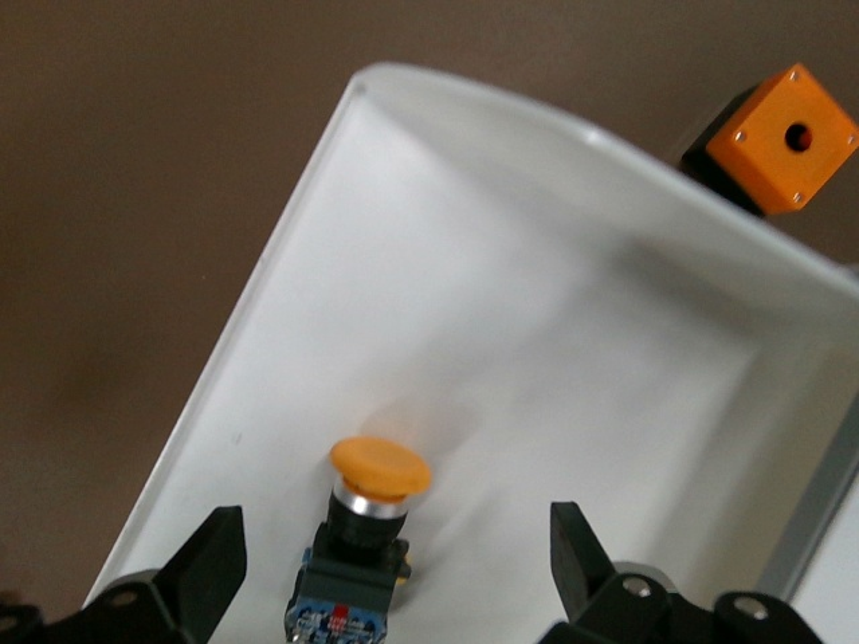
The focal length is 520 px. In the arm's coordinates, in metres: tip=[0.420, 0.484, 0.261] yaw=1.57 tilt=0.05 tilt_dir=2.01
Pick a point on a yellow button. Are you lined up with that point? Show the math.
Yellow button: pixel (360, 537)
Where the gripper would land: (399, 459)
Gap right in the image ≈ -0.016 m
Gap up in the image ≈ -0.030 m
Image right, in the arm's axes = (cos(yaw), sin(yaw)) = (cos(1.57), sin(1.57)) = (0.001, 1.000)
Image up, in the arm's axes = (-sin(yaw), cos(yaw)) = (-1.000, 0.001)
Move = gap right · image right + gap up · image up = -0.016 · (0.001, 1.000) + (-0.030) · (-1.000, 0.001) = (0.030, -0.016) m
New position = tip + move = (0.420, 0.484) + (0.030, -0.016) = (0.450, 0.468) m
Distance to move = √(0.030² + (-0.016)²) = 0.034 m
Lined up (within 0.02 m)? 0.034 ≥ 0.02, so no
